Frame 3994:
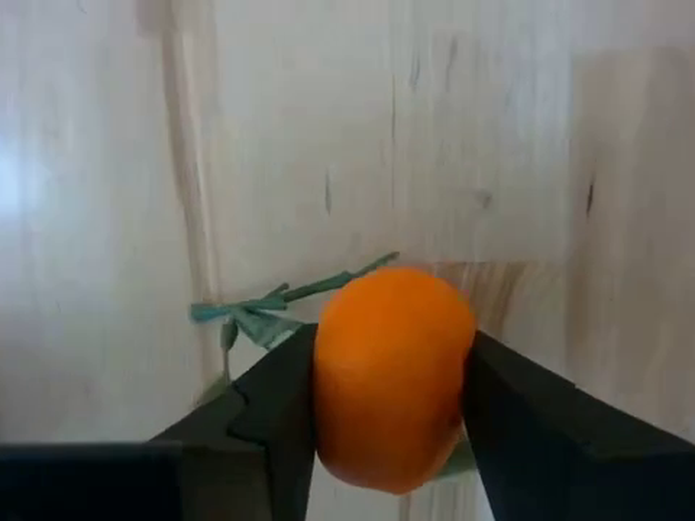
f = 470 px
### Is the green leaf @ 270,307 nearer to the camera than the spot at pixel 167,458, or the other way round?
Comparing the spot at pixel 167,458 and the green leaf @ 270,307, the smaller distance from the camera belongs to the spot at pixel 167,458.

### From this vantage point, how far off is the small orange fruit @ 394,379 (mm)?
The small orange fruit @ 394,379 lies at roughly 80 mm from the camera.

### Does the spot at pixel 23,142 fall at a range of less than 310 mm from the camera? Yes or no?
Yes

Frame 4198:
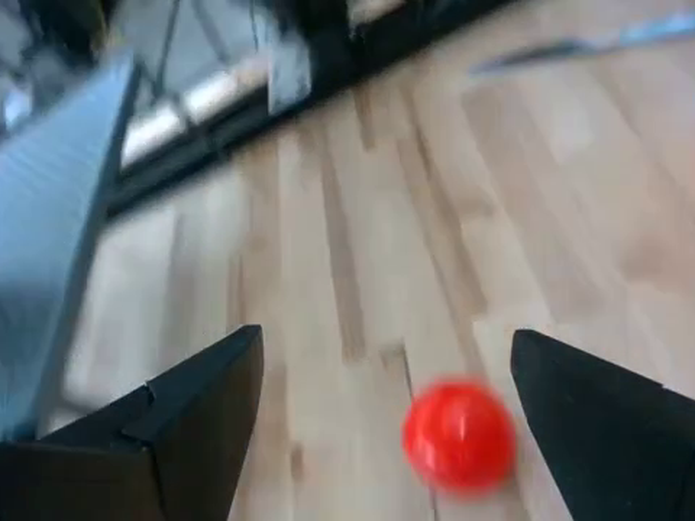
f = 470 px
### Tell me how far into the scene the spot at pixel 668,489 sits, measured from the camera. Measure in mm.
Along the camera's viewing axis, the spot at pixel 668,489 is 62 mm out.

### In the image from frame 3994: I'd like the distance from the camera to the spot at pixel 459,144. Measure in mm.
Along the camera's viewing axis, the spot at pixel 459,144 is 115 mm out.

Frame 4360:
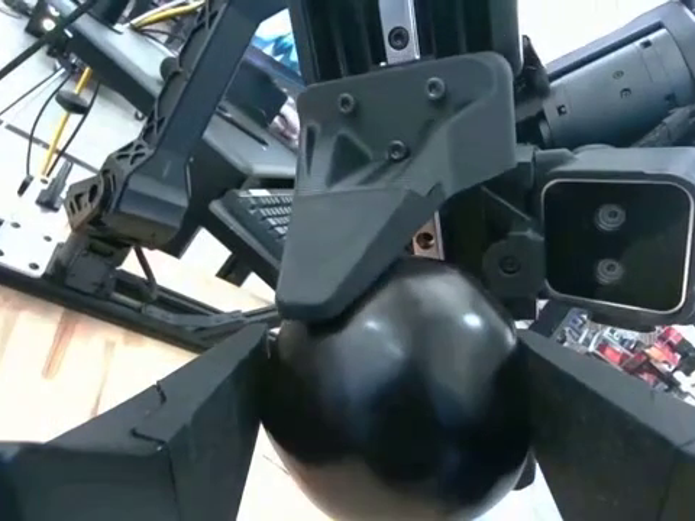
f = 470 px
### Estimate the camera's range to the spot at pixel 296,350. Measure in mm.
In this image, the depth of the spot at pixel 296,350 is roughly 91 mm.

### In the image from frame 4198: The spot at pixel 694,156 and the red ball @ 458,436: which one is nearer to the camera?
The nearer to the camera, of the spot at pixel 694,156 and the red ball @ 458,436, is the red ball @ 458,436.

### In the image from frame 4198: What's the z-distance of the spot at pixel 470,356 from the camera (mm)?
The spot at pixel 470,356 appears at a camera distance of 272 mm.

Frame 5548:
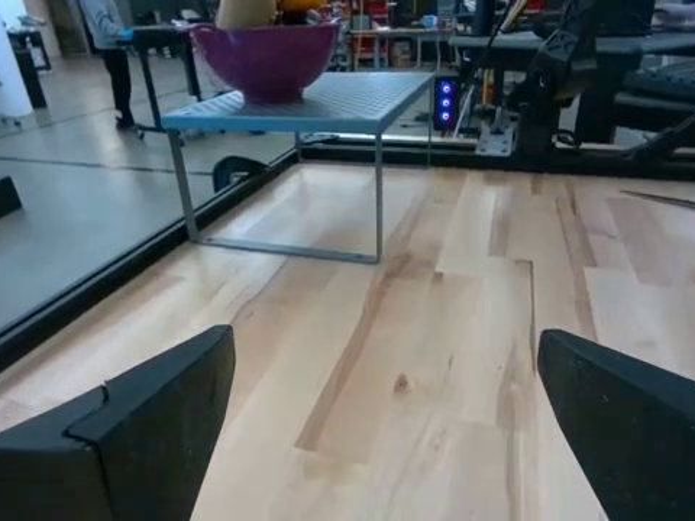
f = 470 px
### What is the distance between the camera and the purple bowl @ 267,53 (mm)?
Relative to the camera, the purple bowl @ 267,53 sits at a depth of 527 mm.

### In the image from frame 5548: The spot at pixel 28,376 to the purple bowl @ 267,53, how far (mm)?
A straight line from the spot at pixel 28,376 to the purple bowl @ 267,53 would be 408 mm long.

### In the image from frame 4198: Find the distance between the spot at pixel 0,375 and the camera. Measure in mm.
The depth of the spot at pixel 0,375 is 242 mm.

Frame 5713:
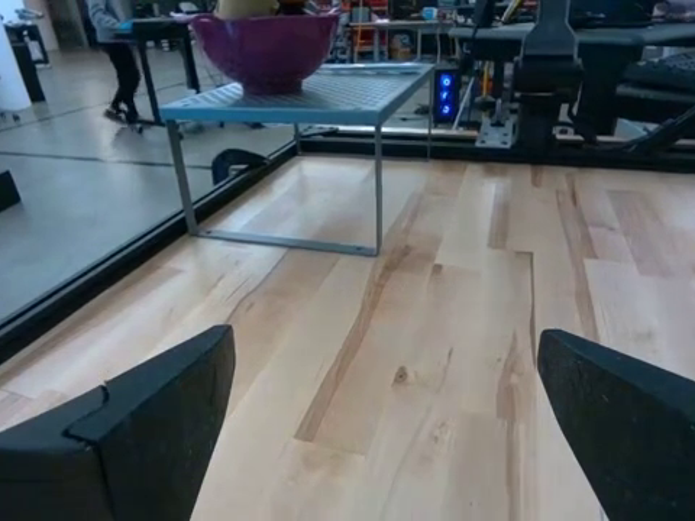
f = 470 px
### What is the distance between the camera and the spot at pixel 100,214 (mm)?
The z-distance from the camera to the spot at pixel 100,214 is 2219 mm.

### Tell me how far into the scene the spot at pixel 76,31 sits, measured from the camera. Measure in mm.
The camera is separated from the spot at pixel 76,31 by 4226 mm.

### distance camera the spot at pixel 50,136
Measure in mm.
From the viewpoint of this photo, the spot at pixel 50,136 is 3227 mm away.

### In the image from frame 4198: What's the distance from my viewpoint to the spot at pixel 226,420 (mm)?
From where the picture was taken, the spot at pixel 226,420 is about 82 mm away.

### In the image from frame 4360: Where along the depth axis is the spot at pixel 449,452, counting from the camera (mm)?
Looking through the camera, the spot at pixel 449,452 is about 83 mm away.

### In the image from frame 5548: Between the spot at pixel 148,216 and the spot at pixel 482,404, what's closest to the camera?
Of the spot at pixel 148,216 and the spot at pixel 482,404, the lower depth value goes to the spot at pixel 482,404.

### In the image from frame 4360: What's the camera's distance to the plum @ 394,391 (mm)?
The plum @ 394,391 has a depth from the camera of 83 mm.

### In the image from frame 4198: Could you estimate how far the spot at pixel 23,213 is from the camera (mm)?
The spot at pixel 23,213 has a depth from the camera of 342 mm.

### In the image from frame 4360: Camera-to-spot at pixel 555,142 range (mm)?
The distance between the camera and the spot at pixel 555,142 comes out to 197 mm.

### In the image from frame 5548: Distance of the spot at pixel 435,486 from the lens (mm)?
Relative to the camera, the spot at pixel 435,486 sits at a depth of 328 mm.

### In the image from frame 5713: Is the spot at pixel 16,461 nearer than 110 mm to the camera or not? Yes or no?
Yes

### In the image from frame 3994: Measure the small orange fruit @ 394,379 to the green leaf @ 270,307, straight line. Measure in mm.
The real-world distance between the small orange fruit @ 394,379 and the green leaf @ 270,307 is approximately 59 mm.

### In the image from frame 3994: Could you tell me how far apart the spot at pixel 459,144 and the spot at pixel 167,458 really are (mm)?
The straight-line distance between the spot at pixel 459,144 and the spot at pixel 167,458 is 100 mm.

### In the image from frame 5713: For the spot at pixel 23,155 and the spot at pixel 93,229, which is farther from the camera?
Measured from the camera, the farther of the spot at pixel 23,155 and the spot at pixel 93,229 is the spot at pixel 23,155.

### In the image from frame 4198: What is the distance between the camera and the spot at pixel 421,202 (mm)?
Looking through the camera, the spot at pixel 421,202 is about 349 mm away.

